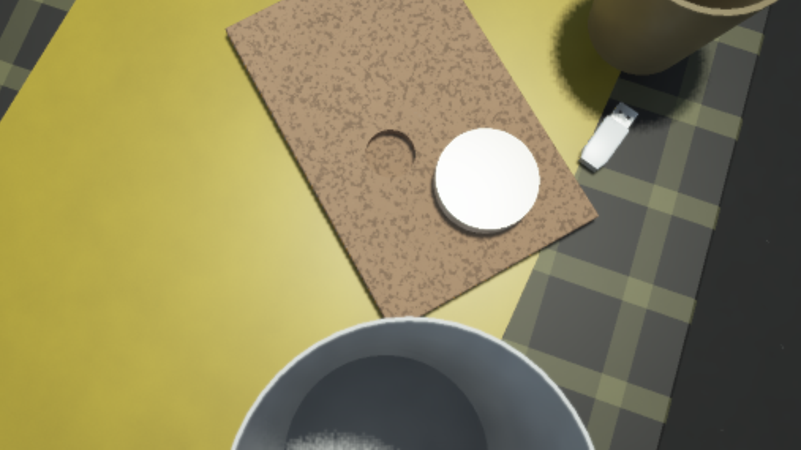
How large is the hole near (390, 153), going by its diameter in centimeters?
around 2.7 cm

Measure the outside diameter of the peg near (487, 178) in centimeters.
around 5.5 cm

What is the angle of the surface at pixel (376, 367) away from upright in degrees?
around 90 deg

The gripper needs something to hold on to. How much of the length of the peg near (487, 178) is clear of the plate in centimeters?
around 1.4 cm

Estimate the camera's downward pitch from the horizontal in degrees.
around 79 deg

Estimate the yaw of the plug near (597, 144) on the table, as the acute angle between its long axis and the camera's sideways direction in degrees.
around 53 deg

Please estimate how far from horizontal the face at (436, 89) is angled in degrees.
around 0 deg

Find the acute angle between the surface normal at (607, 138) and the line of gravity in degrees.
around 0 deg

